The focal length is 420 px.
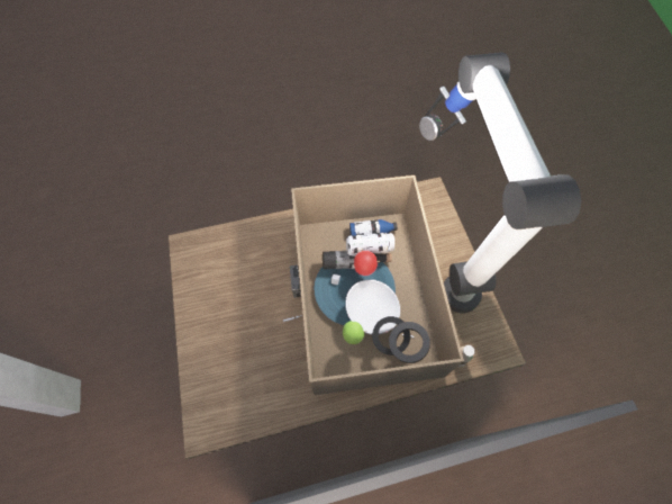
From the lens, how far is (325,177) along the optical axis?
108.36 inches

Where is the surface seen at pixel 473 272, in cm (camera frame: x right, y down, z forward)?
(38.4, 5.7, 115.6)

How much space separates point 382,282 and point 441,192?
44.6 centimetres

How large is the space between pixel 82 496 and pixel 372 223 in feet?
6.026

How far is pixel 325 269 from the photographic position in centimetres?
141.8

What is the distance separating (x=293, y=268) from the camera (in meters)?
1.368

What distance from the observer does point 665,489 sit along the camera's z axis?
1.913 metres

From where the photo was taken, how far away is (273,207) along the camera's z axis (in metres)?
2.648

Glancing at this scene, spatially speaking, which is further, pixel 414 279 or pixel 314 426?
pixel 314 426

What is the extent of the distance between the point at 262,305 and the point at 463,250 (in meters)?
0.722

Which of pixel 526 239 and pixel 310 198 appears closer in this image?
pixel 526 239

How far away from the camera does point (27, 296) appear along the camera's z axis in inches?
94.28

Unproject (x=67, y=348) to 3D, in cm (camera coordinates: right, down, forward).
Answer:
(-142.7, 51.1, 225.6)

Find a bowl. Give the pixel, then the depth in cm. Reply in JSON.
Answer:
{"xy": [372, 305], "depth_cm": 134.3}

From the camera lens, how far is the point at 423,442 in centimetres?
201.9

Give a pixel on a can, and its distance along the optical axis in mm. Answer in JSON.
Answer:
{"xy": [430, 127], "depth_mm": 1422}

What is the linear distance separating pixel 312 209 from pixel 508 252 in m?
0.685

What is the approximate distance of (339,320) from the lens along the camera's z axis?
1.336m

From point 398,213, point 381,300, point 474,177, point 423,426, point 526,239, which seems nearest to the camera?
point 526,239
